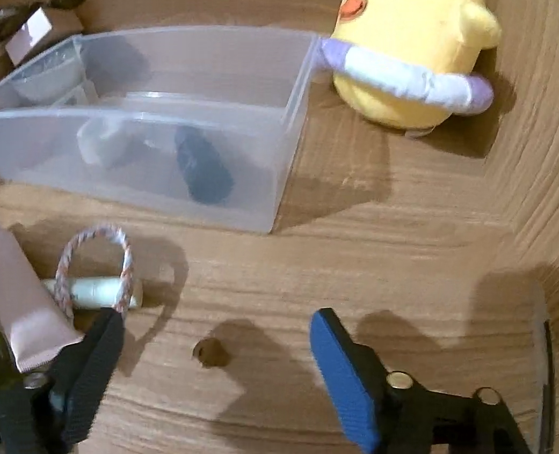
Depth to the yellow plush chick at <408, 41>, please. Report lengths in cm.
The yellow plush chick at <408, 41> sits about 18.9 centimetres away.
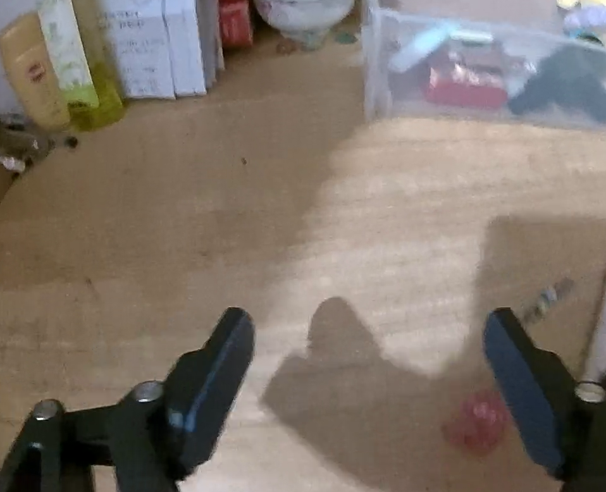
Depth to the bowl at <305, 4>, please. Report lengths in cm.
The bowl at <305, 4> sits about 27.9 centimetres away.
